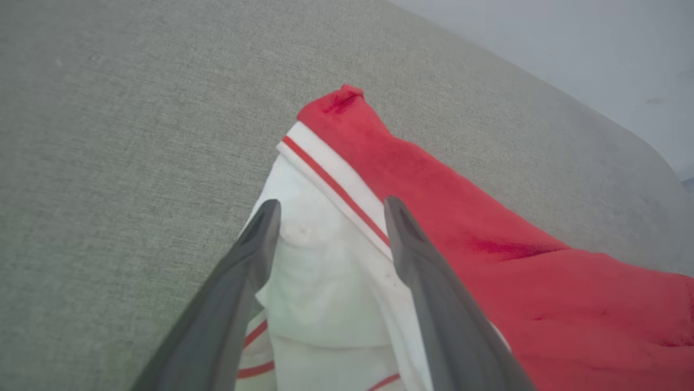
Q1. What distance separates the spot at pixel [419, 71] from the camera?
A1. 26.3 cm

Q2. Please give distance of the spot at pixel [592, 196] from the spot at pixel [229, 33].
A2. 37.9 cm

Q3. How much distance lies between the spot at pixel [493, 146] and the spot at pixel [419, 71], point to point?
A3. 10.1 cm

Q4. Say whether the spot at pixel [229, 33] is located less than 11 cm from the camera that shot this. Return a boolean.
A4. false

